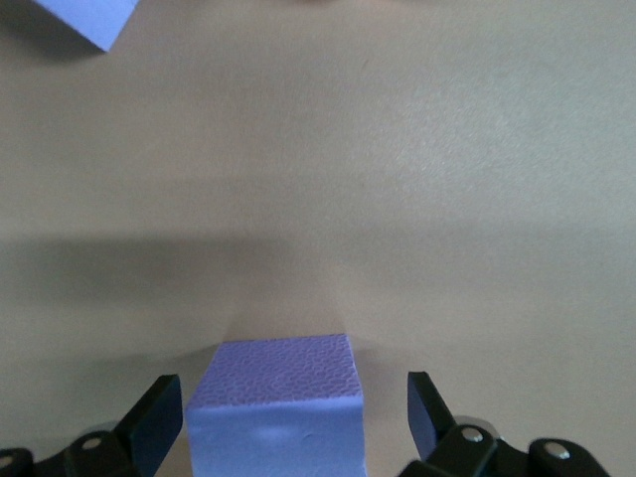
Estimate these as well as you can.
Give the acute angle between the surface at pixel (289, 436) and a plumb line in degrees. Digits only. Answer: 90
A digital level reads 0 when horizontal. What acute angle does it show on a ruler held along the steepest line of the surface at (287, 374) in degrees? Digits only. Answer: 88
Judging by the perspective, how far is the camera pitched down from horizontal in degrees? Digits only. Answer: 84
